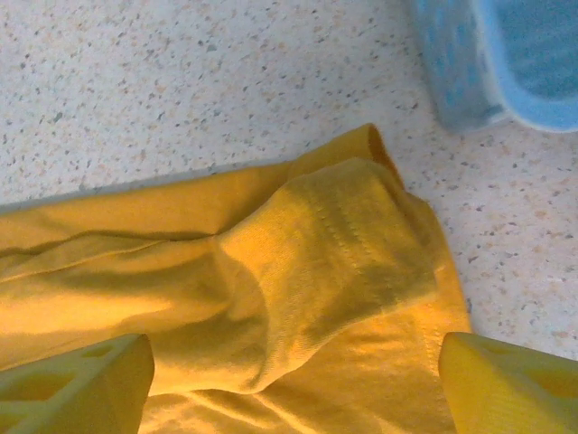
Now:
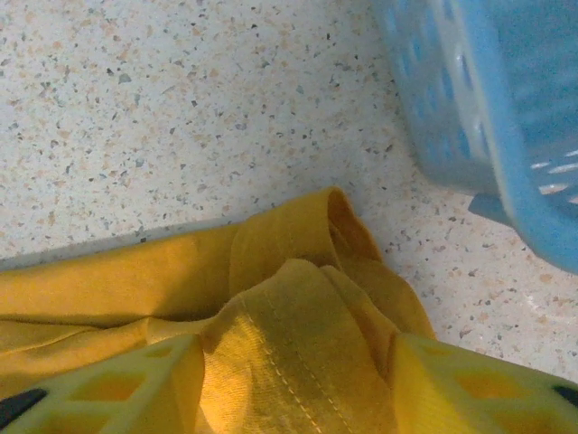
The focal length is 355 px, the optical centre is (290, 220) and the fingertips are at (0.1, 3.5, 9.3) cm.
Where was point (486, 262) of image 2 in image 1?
[491, 200]
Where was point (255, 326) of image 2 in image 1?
[308, 192]
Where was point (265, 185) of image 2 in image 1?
[316, 132]
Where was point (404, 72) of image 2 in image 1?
[428, 40]
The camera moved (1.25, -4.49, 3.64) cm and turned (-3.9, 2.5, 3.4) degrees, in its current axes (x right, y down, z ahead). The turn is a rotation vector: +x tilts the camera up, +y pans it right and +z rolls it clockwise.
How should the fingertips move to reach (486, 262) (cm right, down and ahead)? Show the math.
Match in image 1: (491, 200)
Lens distortion: small
With the camera's turn undone = (491, 200) rotated by (3.9, -2.5, -3.4) degrees = (470, 165)
Disparity in y = 165 - 262 = -97 px
Pixels from centre = 165 - 220 = -55 px
Depth = (focal length × move down - pixels from centre × move ahead) / disparity = (355 × (-4.49) - (-55) × 3.64) / (-97) = (-1593.95 - (-200.2)) / (-97) = -1393.75 / (-97) = 14.4 cm
Right of the camera = (x - centre x) × depth / focal length = (486 - 290) × 14.4 / 355 = 8.0 cm
Down from the camera = (y - centre y) × depth / focal length = (262 - 220) × 14.4 / 355 = 1.7 cm
From the fingertips = (right, down, depth) - fingertips = (8.0, 1.7, 14.4) - (0.1, 3.5, 9.3) = (7.9, -1.8, 5.1) cm
Is that point where the fingertips would close? no
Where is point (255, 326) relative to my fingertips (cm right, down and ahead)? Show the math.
Match in image 1: (308, 192)
Lens distortion: small
With the camera's turn undone = (308, 192) rotated by (3.9, -2.5, -3.4) degrees = (290, 167)
Disparity in y = 167 - 326 = -159 px
Pixels from centre = 167 - 220 = -53 px
Depth = (focal length × move down - pixels from centre × move ahead) / disparity = (355 × (-4.49) - (-53) × 3.64) / (-159) = (-1593.95 - (-192.92)) / (-159) = -1401.03 / (-159) = 8.8 cm
Right of the camera = (x - centre x) × depth / focal length = (255 - 290) × 8.8 / 355 = -0.9 cm
Down from the camera = (y - centre y) × depth / focal length = (326 - 220) × 8.8 / 355 = 2.6 cm
From the fingertips = (right, down, depth) - fingertips = (-0.9, 2.6, 8.8) - (0.1, 3.5, 9.3) = (-1.0, -0.9, -0.5) cm
Is that point where the fingertips would close? yes
